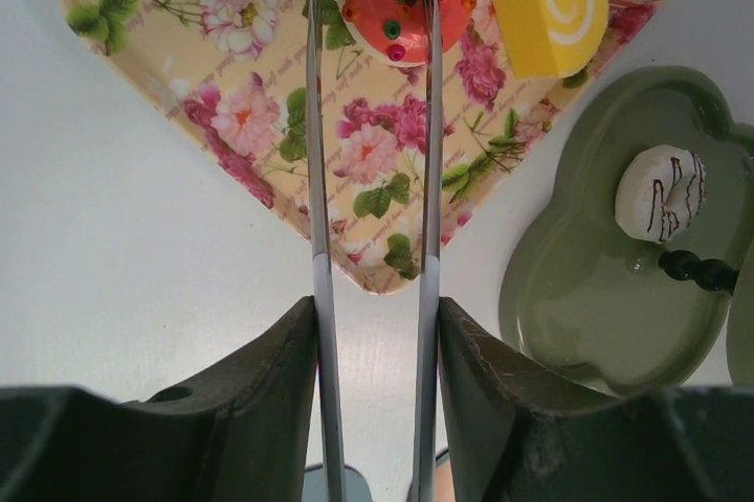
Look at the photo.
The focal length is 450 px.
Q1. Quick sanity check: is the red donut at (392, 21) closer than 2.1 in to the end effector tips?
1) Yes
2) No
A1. 2

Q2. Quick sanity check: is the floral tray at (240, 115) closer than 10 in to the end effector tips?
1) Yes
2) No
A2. 1

